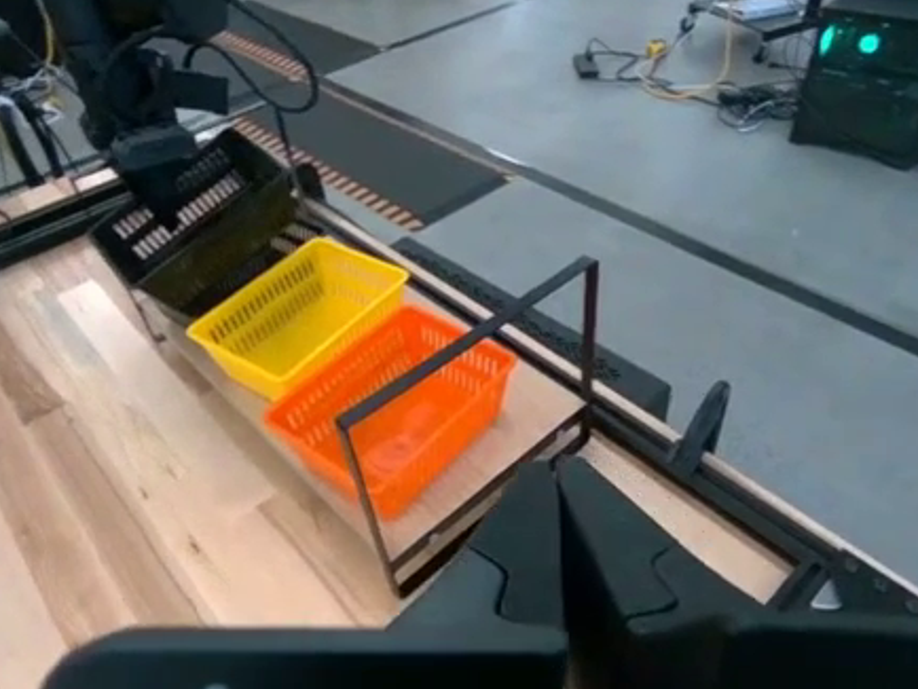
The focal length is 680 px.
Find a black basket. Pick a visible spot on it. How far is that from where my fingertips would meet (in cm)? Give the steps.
Where the fingertips would meet: pixel (543, 491), depth ≈ 10.9 cm
Black basket: pixel (182, 265), depth ≈ 60.2 cm
Ahead = object depth - fingertip depth = 60.2 - 10.9 = 49.3 cm
Right of the fingertips ≈ -27.2 cm
Down from the fingertips ≈ -11.6 cm
Distance = √(ahead² + right² + down²) = √(49.3² + (-27.2)² + (-11.6)²) = 57.5 cm
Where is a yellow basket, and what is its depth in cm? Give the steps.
Pixel: (324, 296)
Opposite edges: (223, 368), (375, 260)
Size in the image = √((375 - 223)² + (368 - 260)²) = 186 px
Real size ≈ 15.6 cm
Depth = focal length · real size / size in the image = 680 · 15.6 / 186 = 57.0 cm
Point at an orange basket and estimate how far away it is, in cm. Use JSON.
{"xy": [405, 472], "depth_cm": 45.4}
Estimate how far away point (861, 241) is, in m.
2.200
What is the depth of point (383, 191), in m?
2.639
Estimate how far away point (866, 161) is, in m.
2.563
